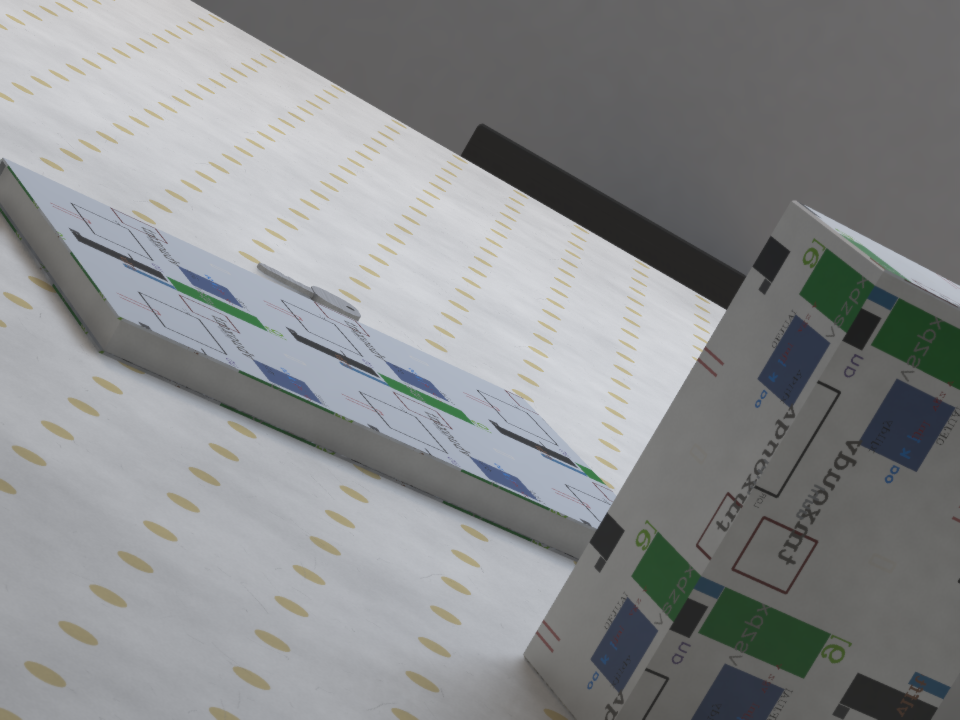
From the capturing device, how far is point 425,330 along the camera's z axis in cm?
147.0

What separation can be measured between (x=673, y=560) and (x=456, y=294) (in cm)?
61.2

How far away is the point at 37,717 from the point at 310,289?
64.4cm

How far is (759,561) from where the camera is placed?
3.247ft

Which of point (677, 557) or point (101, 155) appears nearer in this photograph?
point (677, 557)

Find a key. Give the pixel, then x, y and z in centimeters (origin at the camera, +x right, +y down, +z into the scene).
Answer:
(314,293), at (-6.6, -2.7, 139.7)

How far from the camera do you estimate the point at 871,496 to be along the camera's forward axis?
0.99 m

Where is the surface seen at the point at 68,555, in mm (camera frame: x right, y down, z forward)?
(-105, 50, 891)

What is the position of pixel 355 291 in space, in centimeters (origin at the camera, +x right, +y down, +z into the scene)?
(-5.2, -2.9, 146.7)

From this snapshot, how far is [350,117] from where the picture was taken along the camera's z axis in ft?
6.48

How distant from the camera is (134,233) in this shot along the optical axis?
125.1cm

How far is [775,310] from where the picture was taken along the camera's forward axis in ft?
3.30

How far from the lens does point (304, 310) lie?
128.9 centimetres

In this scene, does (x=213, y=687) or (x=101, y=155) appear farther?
(x=101, y=155)

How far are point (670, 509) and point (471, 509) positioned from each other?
18.7 cm

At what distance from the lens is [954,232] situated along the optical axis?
15.044 ft

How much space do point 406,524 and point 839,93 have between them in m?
3.68
